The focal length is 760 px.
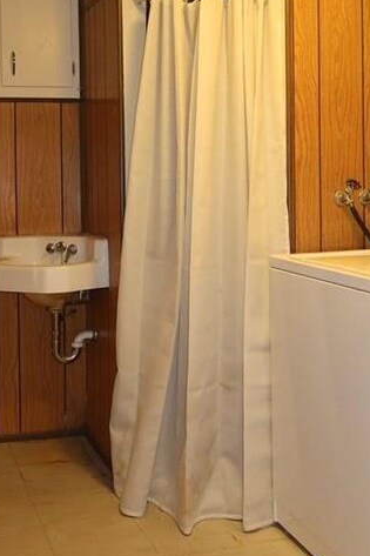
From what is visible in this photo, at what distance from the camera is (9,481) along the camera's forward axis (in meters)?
3.14

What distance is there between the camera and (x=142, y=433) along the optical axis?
9.11 feet

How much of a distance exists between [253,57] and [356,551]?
5.17ft

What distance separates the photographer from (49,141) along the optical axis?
3.51 m

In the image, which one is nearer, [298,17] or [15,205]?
[298,17]

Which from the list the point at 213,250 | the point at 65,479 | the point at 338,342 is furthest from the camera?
the point at 65,479

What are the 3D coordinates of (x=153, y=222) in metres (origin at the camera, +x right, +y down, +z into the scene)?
(-0.12, -0.21, 2.80)

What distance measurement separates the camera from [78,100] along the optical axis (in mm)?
3519

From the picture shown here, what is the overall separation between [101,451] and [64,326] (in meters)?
0.58

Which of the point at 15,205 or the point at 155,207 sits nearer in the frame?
the point at 155,207

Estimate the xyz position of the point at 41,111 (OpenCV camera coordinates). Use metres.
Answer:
(-0.67, -0.78, 3.48)

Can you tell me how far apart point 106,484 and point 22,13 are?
6.80ft

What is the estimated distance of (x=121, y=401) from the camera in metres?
2.92

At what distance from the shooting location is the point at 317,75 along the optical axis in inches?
103

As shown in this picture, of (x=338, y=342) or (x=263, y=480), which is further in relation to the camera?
(x=263, y=480)

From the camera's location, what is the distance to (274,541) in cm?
262

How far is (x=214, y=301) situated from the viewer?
2.66 metres

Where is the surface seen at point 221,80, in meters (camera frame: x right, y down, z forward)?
(0.13, -0.69, 2.60)

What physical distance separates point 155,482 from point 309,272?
1043 mm

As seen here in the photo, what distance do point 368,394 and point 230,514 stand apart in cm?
90

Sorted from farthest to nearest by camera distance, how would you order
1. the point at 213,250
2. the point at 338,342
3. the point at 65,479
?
the point at 65,479 > the point at 213,250 > the point at 338,342

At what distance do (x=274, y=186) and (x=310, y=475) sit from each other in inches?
37.0

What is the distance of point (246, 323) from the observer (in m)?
2.61
